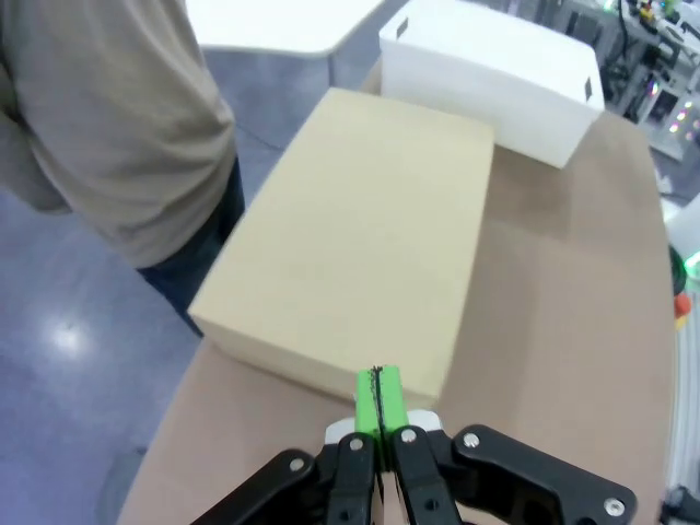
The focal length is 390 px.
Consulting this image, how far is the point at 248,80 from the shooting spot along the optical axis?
81.51 inches

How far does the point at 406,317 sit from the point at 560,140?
423 mm

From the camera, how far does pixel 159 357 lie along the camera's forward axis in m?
1.27

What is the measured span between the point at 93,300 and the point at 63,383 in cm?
36.2

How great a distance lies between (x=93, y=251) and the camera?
4.825 ft

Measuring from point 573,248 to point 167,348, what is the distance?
4.240 ft

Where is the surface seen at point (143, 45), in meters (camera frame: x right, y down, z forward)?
(-0.235, -0.262, 0.334)

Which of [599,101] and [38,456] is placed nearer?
[599,101]

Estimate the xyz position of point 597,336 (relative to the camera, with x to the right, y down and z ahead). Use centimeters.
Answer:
(30.4, 6.6, 43.6)

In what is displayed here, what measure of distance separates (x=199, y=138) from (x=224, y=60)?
2216mm

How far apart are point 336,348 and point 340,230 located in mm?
109

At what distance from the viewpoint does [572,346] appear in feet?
1.41

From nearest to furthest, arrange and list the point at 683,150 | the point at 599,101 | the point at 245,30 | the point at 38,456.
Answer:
the point at 599,101
the point at 245,30
the point at 38,456
the point at 683,150

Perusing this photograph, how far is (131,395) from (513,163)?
4.433ft

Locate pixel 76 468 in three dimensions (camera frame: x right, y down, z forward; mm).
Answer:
(-1011, 662, 1051)

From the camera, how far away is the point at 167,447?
361 millimetres

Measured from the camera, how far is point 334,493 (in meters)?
0.08

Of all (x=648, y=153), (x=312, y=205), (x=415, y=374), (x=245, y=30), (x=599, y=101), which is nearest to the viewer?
(x=415, y=374)

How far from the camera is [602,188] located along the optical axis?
0.56 m

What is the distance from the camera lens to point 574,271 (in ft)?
1.57

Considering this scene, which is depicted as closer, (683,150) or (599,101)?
(599,101)

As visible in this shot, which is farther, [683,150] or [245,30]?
[683,150]

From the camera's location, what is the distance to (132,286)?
1396mm
